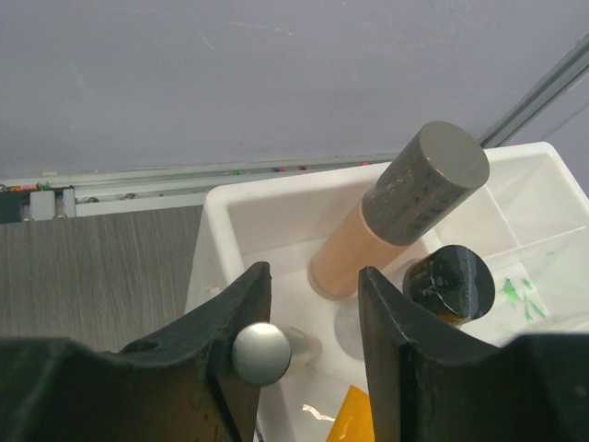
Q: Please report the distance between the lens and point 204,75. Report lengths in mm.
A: 407 mm.
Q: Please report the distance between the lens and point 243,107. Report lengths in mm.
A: 462 mm.
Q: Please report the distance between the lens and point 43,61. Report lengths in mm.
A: 352 mm.
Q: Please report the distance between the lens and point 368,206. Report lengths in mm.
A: 166 mm.
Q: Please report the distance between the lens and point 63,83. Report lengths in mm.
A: 376 mm.
